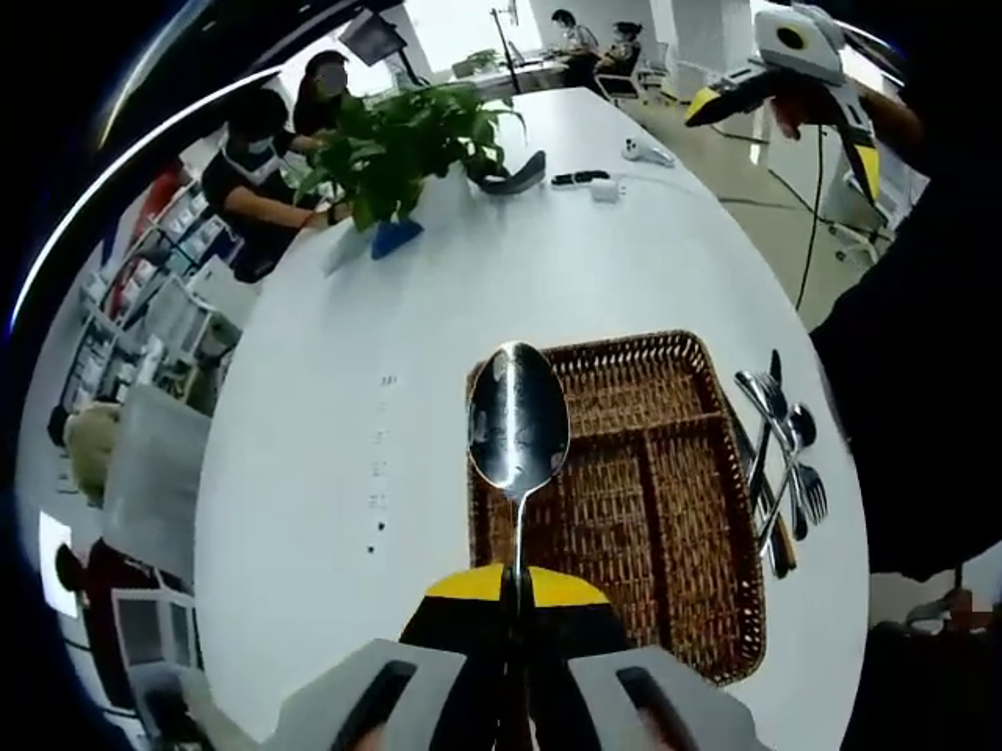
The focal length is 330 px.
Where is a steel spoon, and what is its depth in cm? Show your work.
Position in the image: (519, 424)
Endpoints: (473, 463), (562, 463)
Apparent size = 562 − 473 = 89 px
Real size ≈ 3.7 cm
Distance = focal length × real size ÷ apparent size = 330 × 3.7 ÷ 89 = 13.7 cm
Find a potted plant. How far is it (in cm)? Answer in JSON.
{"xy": [404, 144], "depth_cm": 35.7}
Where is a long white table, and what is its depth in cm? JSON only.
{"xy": [329, 424], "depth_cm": 44.4}
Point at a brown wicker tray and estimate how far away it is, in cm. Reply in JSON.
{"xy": [658, 501], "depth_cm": 29.4}
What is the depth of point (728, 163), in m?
1.62
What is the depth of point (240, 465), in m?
0.47
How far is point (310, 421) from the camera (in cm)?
45.7
